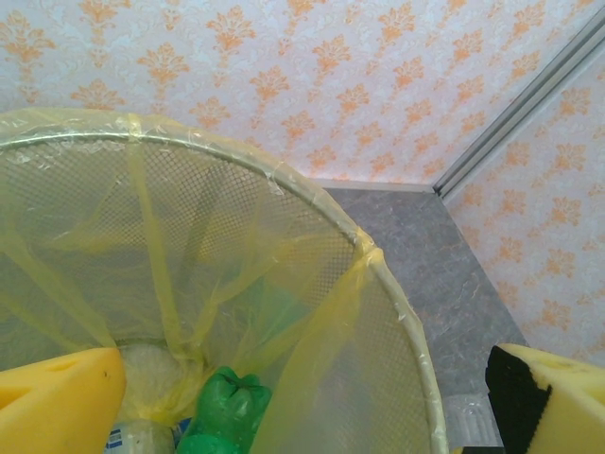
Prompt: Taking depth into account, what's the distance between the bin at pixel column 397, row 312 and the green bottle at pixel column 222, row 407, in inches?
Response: They're about 7.3 in apart.

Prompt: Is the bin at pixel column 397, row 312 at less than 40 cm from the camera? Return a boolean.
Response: True

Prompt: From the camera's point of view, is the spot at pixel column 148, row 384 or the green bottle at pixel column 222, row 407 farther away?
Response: My answer is the spot at pixel column 148, row 384.

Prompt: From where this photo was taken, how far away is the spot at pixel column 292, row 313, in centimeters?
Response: 26.7 cm or so.

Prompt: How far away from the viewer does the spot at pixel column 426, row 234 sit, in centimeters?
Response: Looks like 71.9 cm.

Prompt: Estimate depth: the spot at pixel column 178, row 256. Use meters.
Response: 0.286 m.

